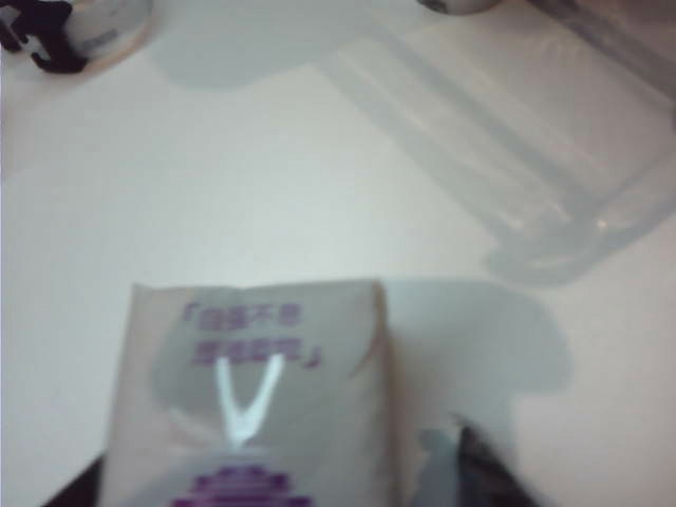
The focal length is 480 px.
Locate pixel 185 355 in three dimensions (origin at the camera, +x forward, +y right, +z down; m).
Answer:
(0.094, -0.032, 0.020)

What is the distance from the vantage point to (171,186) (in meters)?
0.152

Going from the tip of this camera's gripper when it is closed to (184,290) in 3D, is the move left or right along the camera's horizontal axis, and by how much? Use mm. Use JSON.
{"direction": "left", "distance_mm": 25}

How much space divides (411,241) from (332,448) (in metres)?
0.068

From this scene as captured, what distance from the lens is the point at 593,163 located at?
0.143 metres

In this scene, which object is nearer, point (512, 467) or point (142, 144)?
point (512, 467)

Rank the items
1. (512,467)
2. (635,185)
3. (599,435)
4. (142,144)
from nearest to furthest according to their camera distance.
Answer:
1. (512,467)
2. (599,435)
3. (635,185)
4. (142,144)

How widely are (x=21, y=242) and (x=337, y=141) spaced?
102mm

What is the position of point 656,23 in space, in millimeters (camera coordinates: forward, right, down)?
(166, 108, -81)

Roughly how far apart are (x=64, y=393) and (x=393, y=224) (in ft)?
0.323

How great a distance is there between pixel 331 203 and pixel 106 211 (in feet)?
0.230

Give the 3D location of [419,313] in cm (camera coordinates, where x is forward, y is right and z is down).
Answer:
(12.7, 1.9, 1.5)

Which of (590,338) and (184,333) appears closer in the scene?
(184,333)

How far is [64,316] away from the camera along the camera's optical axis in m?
0.135

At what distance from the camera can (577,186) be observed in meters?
0.140

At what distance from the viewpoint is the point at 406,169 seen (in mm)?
148

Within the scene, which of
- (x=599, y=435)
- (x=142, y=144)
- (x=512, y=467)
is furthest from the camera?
(x=142, y=144)

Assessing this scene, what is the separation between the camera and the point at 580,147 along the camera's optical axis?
146mm

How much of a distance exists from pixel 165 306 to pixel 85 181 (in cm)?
8.0

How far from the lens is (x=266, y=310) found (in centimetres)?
9.7

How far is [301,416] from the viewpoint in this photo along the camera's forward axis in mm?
87

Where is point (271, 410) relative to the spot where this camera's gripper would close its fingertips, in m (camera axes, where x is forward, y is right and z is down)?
(-0.007, -0.004, -0.009)

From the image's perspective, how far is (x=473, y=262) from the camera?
0.433 ft

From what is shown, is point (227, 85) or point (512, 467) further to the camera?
point (227, 85)

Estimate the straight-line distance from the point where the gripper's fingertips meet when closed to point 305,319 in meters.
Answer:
0.025

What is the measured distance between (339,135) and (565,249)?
76 mm
